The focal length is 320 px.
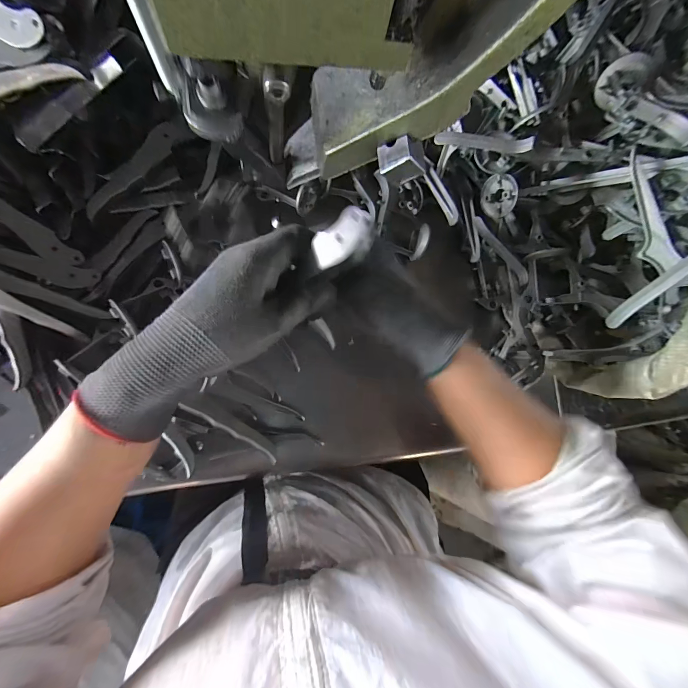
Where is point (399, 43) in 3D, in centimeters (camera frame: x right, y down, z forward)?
(2.1, -11.4, 12.1)

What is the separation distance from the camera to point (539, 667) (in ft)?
0.522

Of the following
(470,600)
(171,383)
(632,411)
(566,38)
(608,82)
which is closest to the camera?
(171,383)

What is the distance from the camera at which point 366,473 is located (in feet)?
1.374

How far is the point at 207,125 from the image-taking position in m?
0.156

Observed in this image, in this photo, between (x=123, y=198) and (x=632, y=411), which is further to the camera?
(x=632, y=411)

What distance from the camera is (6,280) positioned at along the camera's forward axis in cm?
26.2

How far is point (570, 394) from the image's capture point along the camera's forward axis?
42.4cm

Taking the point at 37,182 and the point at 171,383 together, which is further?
the point at 37,182

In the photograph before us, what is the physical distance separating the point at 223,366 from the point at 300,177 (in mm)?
146

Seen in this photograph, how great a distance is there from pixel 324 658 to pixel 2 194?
1.344 ft

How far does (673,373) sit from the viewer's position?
0.268m

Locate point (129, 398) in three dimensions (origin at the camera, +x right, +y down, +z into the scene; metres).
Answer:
(-0.114, 0.029, 0.169)

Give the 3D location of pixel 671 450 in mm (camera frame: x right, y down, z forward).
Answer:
(650, 211, 631)

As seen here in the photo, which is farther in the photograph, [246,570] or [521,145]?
[521,145]

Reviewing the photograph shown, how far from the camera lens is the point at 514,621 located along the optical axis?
0.586 feet

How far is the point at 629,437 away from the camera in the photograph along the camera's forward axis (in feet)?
2.150

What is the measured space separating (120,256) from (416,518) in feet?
1.413

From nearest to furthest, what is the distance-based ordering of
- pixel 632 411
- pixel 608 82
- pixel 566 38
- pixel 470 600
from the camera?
pixel 470 600, pixel 608 82, pixel 566 38, pixel 632 411

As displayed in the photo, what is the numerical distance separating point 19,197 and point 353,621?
410 millimetres

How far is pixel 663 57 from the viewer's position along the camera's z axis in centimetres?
29.9

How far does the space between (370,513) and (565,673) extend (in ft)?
0.673
